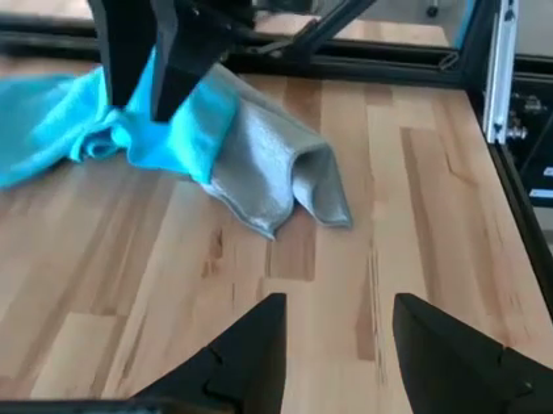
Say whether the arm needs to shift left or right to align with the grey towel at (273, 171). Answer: left
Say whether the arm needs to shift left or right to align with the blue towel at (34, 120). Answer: left
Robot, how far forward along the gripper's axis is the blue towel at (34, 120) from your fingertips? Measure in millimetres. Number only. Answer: 325
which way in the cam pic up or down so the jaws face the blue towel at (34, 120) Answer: up
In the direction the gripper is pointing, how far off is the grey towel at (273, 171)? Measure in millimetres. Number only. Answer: 282
